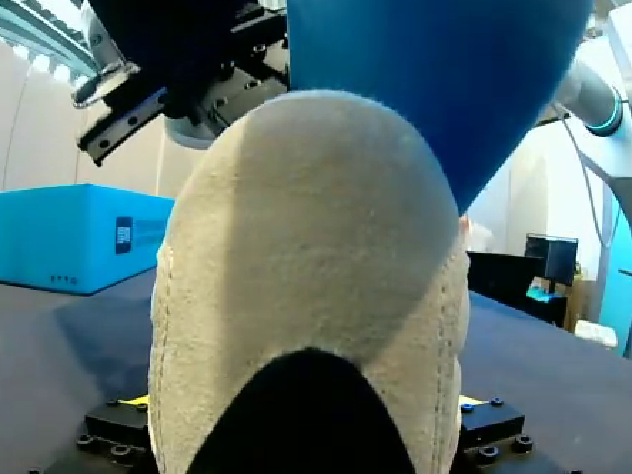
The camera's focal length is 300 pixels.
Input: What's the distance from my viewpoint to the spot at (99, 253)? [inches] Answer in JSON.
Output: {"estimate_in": 12.7}
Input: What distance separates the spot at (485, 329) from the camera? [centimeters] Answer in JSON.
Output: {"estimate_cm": 31.7}
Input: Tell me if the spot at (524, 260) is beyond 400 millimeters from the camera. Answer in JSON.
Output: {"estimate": true}
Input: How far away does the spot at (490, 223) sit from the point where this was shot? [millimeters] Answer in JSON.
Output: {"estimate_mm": 2082}
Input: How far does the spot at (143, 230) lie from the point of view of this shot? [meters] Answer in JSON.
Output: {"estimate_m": 0.469}
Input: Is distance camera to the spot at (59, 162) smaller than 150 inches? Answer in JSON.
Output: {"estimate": true}
